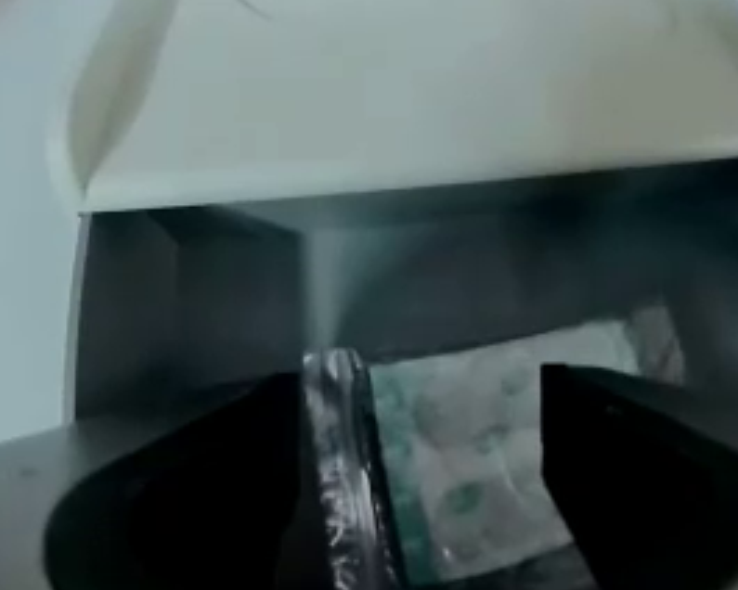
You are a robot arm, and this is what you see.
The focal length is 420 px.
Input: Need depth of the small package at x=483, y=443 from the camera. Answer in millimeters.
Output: 127
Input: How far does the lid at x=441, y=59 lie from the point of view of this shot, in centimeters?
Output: 10.2
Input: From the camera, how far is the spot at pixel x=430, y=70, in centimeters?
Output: 10.1
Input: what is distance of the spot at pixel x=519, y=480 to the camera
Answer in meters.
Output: 0.124
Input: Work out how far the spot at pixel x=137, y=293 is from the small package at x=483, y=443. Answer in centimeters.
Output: 10.8
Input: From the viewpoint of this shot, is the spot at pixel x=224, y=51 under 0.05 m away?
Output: No.
